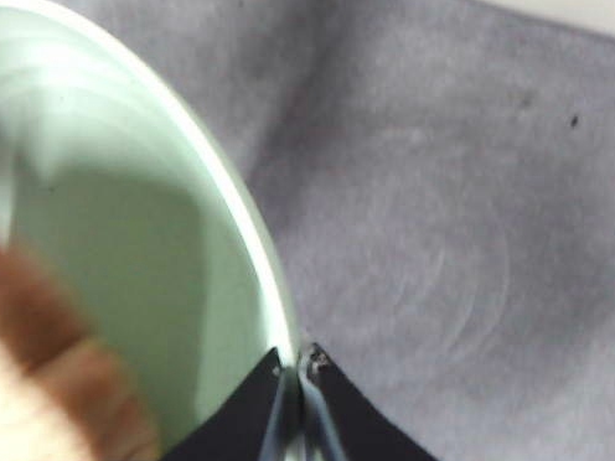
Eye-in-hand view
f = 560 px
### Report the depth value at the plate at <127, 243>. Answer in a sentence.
It's about 18.3 centimeters away.

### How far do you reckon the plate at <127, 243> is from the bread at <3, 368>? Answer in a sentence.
It's about 5.2 centimeters.

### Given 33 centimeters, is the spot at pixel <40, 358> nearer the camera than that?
yes

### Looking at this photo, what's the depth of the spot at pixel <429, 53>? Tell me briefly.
31.1 centimeters.

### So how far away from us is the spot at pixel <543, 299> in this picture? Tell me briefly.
Roughly 26.6 centimeters.

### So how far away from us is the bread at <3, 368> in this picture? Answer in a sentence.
It's about 16.0 centimeters away.

